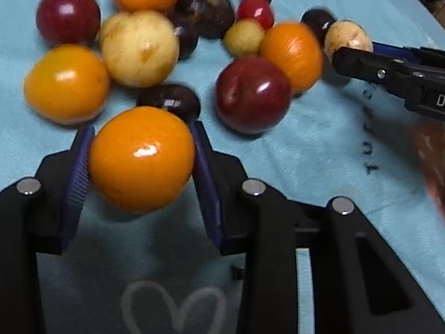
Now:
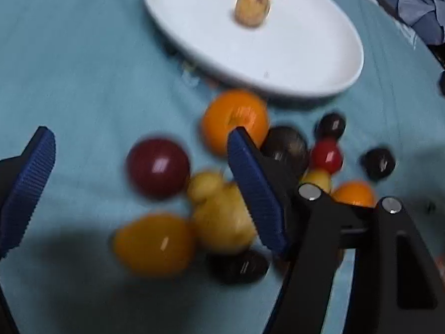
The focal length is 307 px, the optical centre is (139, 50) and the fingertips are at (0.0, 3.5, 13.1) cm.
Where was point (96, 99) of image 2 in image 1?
out of view
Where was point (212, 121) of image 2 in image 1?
out of view
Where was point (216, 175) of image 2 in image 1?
[124, 14]
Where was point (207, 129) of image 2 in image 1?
out of view
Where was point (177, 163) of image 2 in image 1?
[85, 6]
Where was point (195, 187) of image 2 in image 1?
[104, 27]
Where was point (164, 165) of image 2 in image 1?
[69, 8]
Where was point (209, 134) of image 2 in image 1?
out of view
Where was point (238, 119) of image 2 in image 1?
out of view
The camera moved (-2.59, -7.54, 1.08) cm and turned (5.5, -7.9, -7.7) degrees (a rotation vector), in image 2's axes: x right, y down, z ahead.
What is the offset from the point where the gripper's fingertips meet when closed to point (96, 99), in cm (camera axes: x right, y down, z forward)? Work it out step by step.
Same point in image 1: out of view, so can't triangulate
Estimated depth ≈ 22.2 cm
Right of the camera = (x − centre x) × depth ÷ focal length = (96 − 139) × 22.2 ÷ 307 = -3.1 cm
Down from the camera = (y − centre y) × depth ÷ focal length = (99 − 50) × 22.2 ÷ 307 = 3.5 cm
Offset = (right, down, depth) − fingertips = (-3.1, 3.5, 22.2) − (0.0, 3.5, 13.1) = (-3.1, 0.0, 9.1) cm
Between the fingers? no
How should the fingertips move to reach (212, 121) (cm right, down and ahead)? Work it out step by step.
Same point in image 1: out of view, so can't triangulate
Estimated depth ≈ 18.7 cm
Right of the camera ≈ 4.6 cm
Down from the camera ≈ 4.5 cm
Offset = (right, down, depth) − fingertips = (4.6, 4.5, 18.7) − (0.0, 3.5, 13.1) = (4.6, 1.0, 5.6) cm
Between the fingers? no
